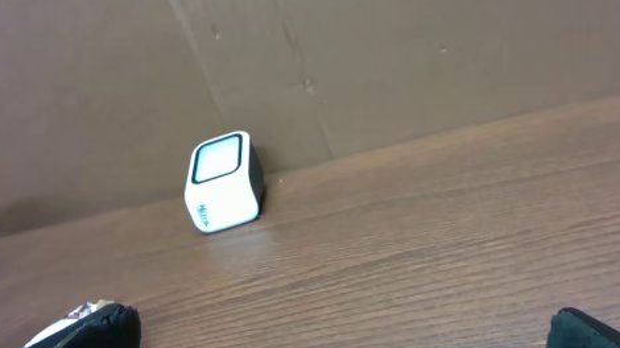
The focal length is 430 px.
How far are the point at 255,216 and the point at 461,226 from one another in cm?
27.1

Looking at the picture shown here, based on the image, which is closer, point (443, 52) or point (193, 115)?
point (443, 52)

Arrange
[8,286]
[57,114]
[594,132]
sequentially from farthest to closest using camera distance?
[57,114]
[8,286]
[594,132]

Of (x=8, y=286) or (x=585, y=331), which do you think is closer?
(x=585, y=331)

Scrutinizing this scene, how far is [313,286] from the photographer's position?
1.334 feet

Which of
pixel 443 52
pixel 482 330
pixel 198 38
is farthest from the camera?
pixel 198 38

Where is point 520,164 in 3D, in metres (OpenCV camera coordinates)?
(0.233, -0.011, 0.456)

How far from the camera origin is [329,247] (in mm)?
454

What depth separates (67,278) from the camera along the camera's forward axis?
615mm

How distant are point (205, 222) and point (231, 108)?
0.182m

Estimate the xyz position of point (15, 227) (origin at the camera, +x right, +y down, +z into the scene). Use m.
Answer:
(-0.588, 0.107, 0.905)

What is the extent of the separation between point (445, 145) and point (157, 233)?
42.8cm

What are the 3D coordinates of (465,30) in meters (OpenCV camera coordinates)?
(0.195, -0.180, 0.520)

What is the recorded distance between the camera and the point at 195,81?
64.6 centimetres

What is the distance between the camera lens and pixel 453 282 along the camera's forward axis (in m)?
0.342

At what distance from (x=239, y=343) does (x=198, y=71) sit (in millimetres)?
407

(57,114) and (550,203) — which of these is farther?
(57,114)

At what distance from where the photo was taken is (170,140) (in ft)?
2.329

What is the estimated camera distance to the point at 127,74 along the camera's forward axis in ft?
2.190

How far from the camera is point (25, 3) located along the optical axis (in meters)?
0.650

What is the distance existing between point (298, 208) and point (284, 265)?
11.2cm

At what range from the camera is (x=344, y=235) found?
0.461 meters

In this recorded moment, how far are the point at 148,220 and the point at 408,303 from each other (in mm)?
492
